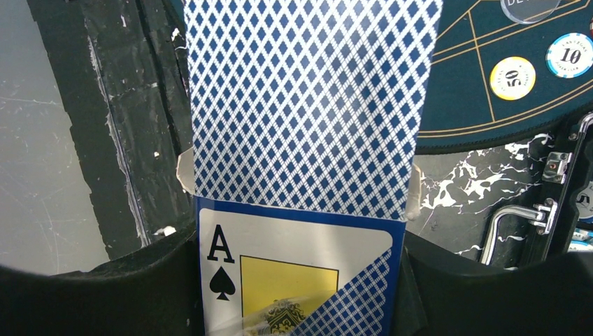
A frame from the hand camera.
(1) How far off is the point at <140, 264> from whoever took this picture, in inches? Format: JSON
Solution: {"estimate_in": 3}
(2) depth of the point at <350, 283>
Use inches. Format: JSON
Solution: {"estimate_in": 3}
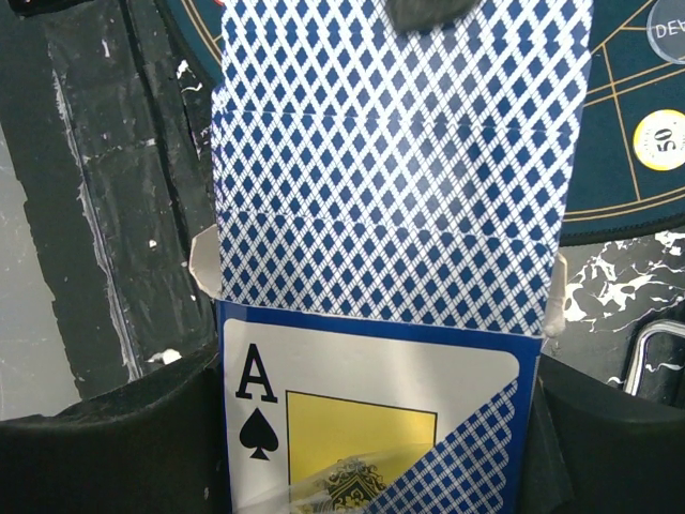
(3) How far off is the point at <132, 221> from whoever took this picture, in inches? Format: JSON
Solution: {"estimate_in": 15}
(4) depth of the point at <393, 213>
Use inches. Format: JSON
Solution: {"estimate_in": 3}
